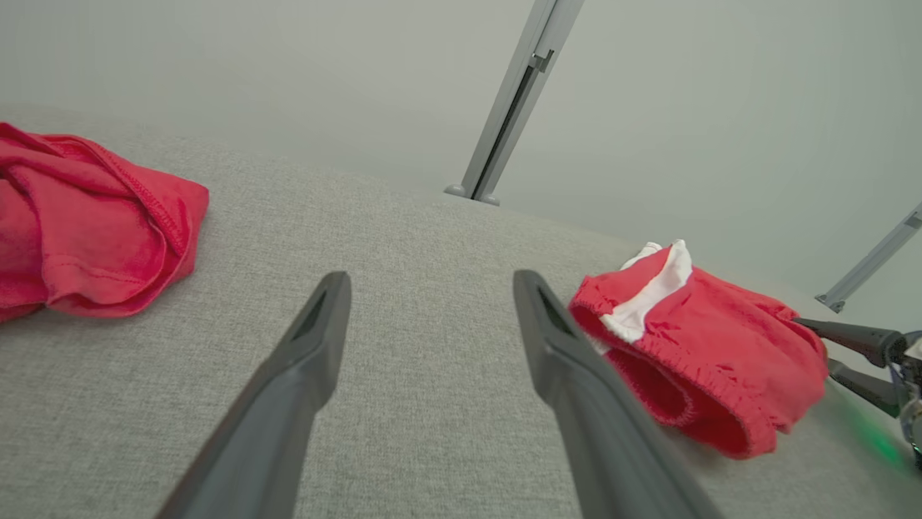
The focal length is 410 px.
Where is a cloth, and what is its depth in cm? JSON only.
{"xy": [710, 351], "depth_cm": 23.3}
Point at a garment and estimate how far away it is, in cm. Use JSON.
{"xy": [51, 226], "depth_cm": 14.8}
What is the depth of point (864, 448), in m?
0.29
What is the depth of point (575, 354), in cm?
7.7
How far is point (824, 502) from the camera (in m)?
0.23
